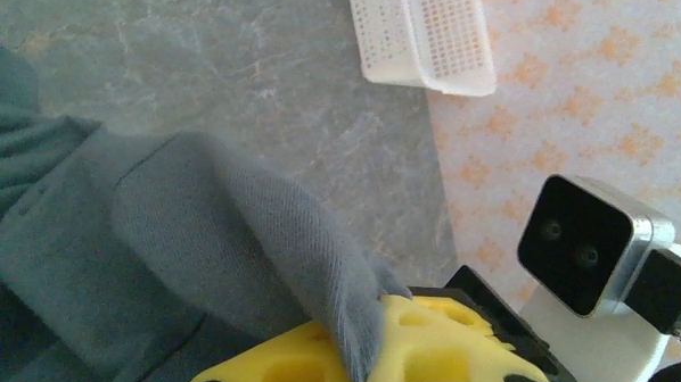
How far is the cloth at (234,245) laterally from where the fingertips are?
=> Left: 3.1 cm.
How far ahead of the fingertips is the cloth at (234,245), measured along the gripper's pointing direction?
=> About 1.6 cm.
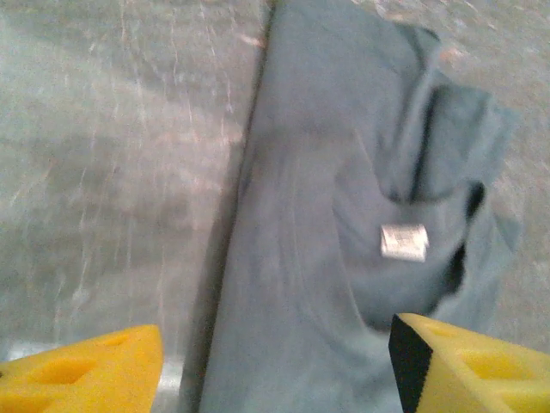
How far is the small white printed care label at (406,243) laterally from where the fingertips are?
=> Right: 8.4 cm.
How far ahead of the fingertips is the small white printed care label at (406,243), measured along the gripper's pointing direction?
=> About 11.7 cm.
